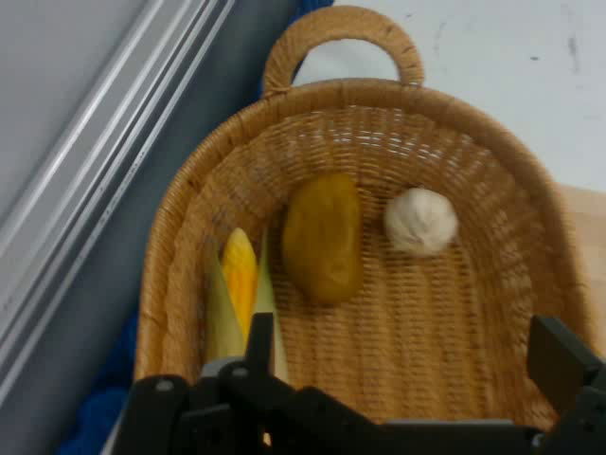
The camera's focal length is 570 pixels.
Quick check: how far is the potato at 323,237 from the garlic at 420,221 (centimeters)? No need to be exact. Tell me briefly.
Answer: Taking depth into account, the potato at 323,237 and the garlic at 420,221 are 7 cm apart.
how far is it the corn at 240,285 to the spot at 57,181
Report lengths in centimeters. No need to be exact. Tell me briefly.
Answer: The distance separating the corn at 240,285 and the spot at 57,181 is roughly 22 cm.
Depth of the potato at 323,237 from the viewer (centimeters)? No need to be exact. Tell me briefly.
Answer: The potato at 323,237 has a depth from the camera of 37 cm.
